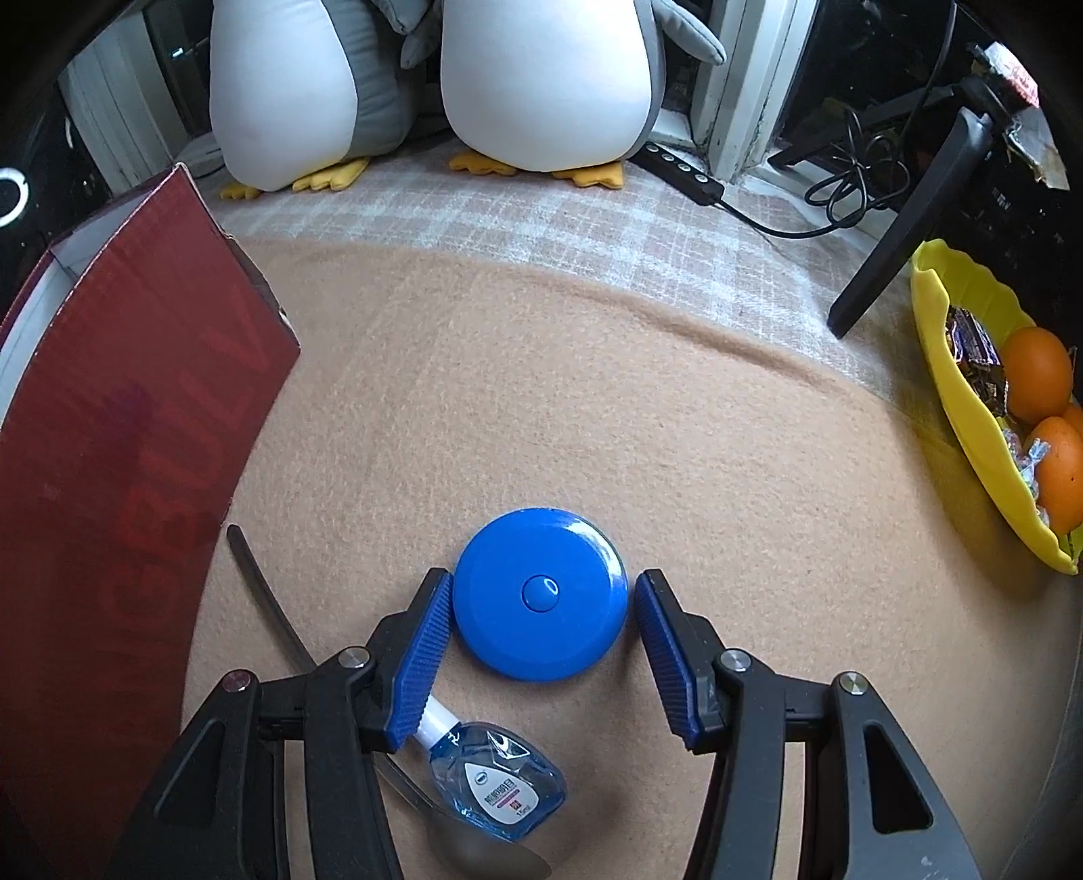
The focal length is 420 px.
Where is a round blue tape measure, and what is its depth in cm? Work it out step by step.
Location: (539, 587)
Edge pixels: (452, 595), (627, 595)
Size in the image = 627 - 452 = 175 px
Actual size ~ 4.9 cm
Depth = focal length * actual size / size in the image = 420 * 4.9 / 175 = 11.8 cm
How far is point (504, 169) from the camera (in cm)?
19.8
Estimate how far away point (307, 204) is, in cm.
20.0
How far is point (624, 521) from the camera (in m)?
0.13
